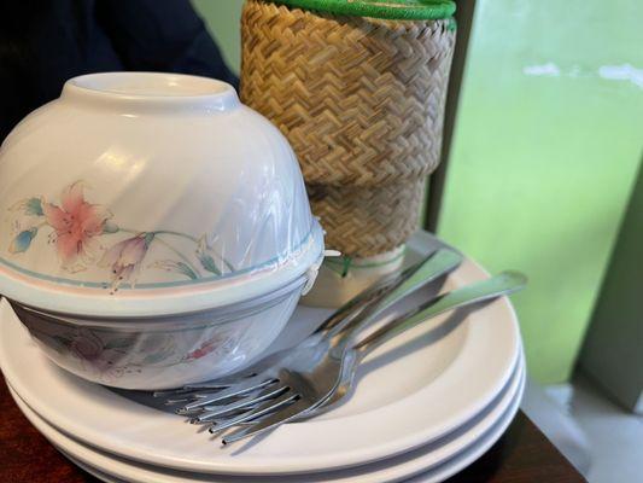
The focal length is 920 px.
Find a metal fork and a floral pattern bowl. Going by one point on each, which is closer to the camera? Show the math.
Metal fork: pixel (352, 354), depth ≈ 48.4 cm
Floral pattern bowl: pixel (162, 342), depth ≈ 39.2 cm
Comparison: 39.2 < 48.4
Closer to the camera: floral pattern bowl
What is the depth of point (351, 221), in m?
0.529
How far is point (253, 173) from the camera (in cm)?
40.2
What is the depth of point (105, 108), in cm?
39.5
